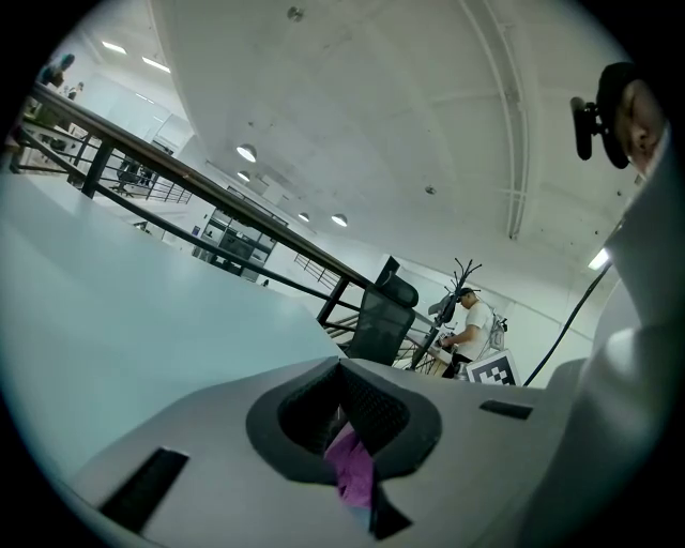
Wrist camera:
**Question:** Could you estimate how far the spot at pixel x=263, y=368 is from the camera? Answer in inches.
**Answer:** 10.0 inches.

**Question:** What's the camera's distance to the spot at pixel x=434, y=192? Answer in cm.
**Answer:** 231.0 centimetres.

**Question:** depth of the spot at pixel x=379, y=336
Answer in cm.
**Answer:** 105.2 centimetres.

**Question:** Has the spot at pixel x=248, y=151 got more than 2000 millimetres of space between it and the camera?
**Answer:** Yes.

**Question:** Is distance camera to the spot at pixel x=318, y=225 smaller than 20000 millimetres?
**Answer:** Yes.

